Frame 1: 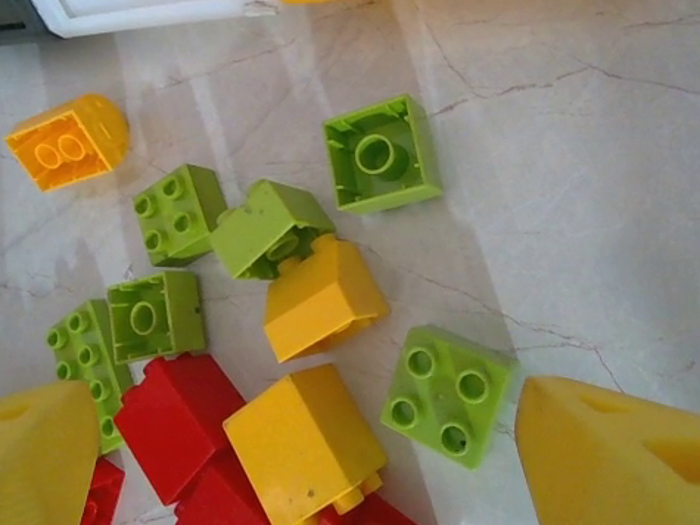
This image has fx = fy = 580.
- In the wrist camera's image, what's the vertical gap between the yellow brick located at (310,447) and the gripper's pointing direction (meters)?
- I'd say 0.076 m down.
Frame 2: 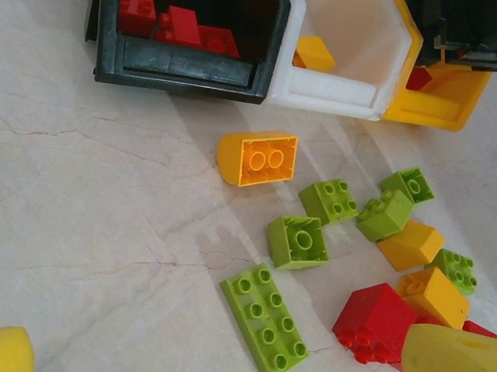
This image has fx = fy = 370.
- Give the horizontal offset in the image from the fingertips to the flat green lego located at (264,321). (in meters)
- For the flat green lego located at (264,321): 0.030 m right.
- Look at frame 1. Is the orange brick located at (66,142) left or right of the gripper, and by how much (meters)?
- 0.106 m left, roughly.
